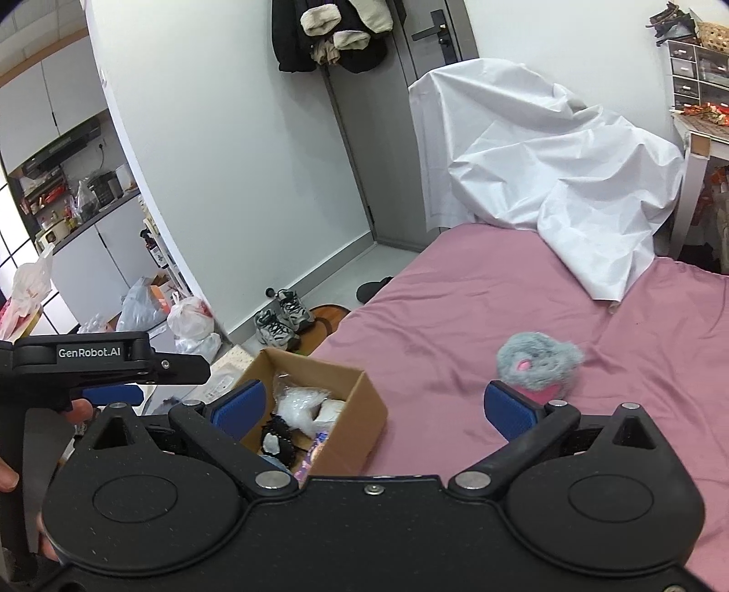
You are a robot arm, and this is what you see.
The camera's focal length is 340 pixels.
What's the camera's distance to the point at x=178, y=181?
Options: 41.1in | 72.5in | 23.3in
41.1in
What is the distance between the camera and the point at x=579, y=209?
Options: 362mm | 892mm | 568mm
568mm
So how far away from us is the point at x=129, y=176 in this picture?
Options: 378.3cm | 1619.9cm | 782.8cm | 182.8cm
182.8cm
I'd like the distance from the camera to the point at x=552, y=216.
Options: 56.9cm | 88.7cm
56.9cm
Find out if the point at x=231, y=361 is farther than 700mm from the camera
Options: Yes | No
Yes
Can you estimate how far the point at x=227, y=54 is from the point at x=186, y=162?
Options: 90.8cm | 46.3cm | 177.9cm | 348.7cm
46.3cm
